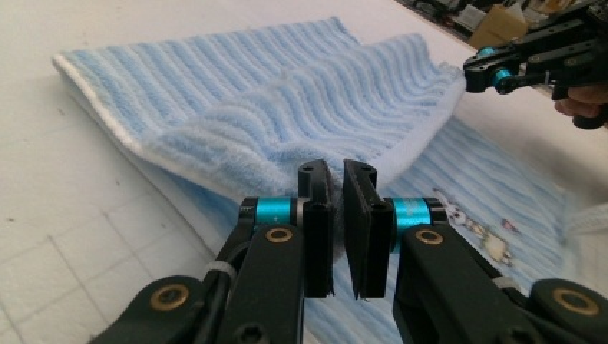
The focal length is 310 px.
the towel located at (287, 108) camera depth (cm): 17.8
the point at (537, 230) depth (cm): 22.5
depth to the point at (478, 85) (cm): 25.8
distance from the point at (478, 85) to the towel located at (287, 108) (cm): 17.8
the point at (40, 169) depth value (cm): 13.9
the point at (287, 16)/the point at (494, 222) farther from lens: point at (287, 16)
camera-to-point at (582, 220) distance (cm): 24.4
